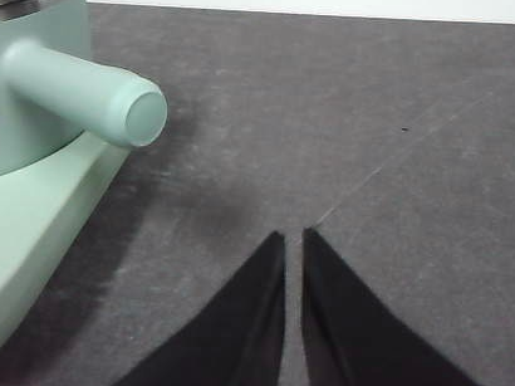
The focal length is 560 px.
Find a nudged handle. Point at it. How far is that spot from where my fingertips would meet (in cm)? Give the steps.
Where the fingertips would meet: at (295, 249), depth ≈ 12.3 cm
Nudged handle: at (82, 92), depth ≈ 24.3 cm
Ahead = object depth − fingertip depth = 24.3 − 12.3 = 12.0 cm
Right of the fingertips ≈ -9.0 cm
Down from the fingertips ≈ -3.9 cm
Straight-line distance = √(ahead² + right² + down²) = √(12.0² + (-9.0)² + (-3.9)²) = 15.5 cm
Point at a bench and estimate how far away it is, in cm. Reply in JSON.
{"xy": [445, 142], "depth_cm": 44.4}
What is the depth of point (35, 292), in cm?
25.5
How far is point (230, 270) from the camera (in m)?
0.314
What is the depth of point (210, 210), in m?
0.360
